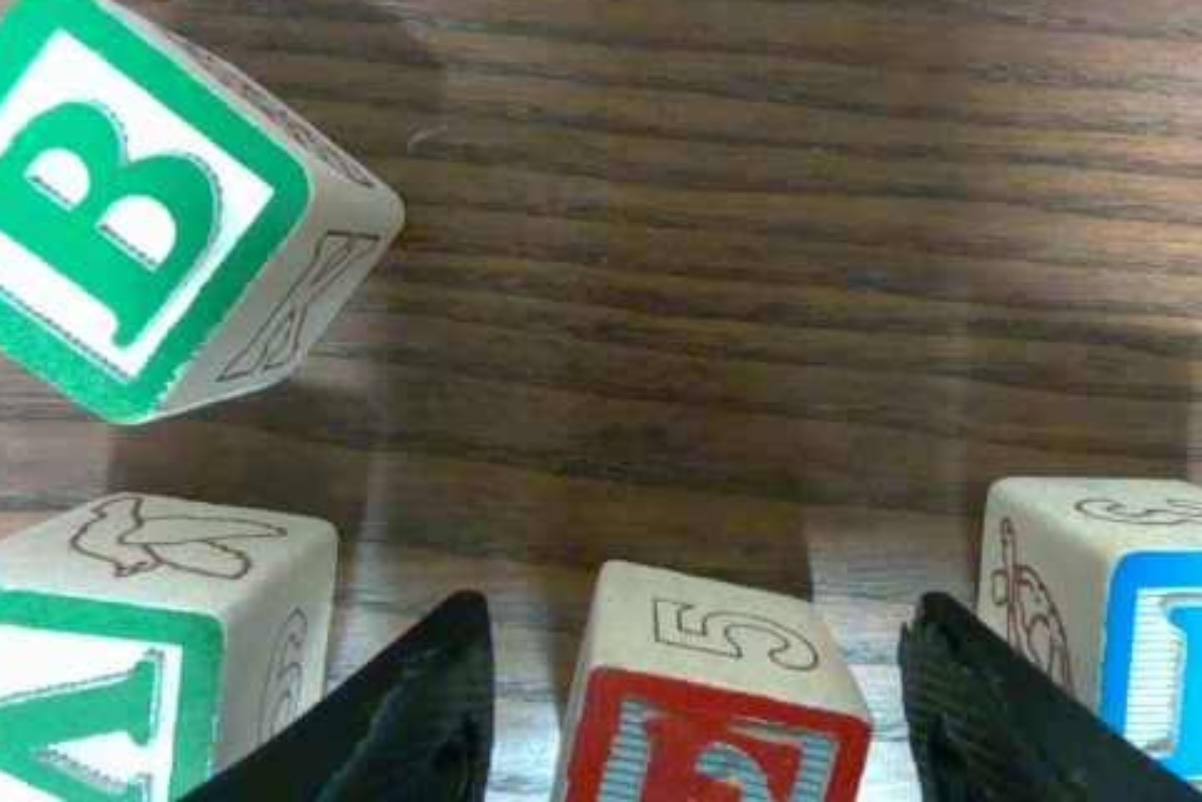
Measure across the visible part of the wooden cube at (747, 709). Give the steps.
True span ≈ 3.0 cm
Edges: (578, 678), (868, 731)
Span in pixels = √((868 - 578)² + (731 - 678)²) = 295 px
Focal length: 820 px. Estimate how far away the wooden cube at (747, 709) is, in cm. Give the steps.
Depth = focal length × true span / span in pixels = 820 × 3.0 / 295 = 8.3 cm
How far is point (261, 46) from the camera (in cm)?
10.0
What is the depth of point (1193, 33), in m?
0.11
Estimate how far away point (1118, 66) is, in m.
0.11
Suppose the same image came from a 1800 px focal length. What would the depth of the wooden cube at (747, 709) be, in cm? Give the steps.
Depth = focal length × true span / span in pixels = 1800 × 3.0 / 295 = 18.3 cm
